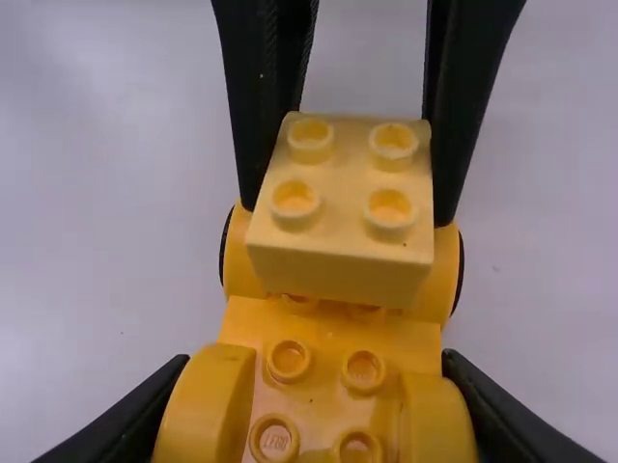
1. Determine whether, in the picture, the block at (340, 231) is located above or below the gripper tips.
The block at (340, 231) appears above the gripper tips in the picture.
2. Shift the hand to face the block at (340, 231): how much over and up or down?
Roughly 0 centimeters to the right and 4 centimeters up.
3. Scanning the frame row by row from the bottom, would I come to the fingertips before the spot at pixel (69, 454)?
No.
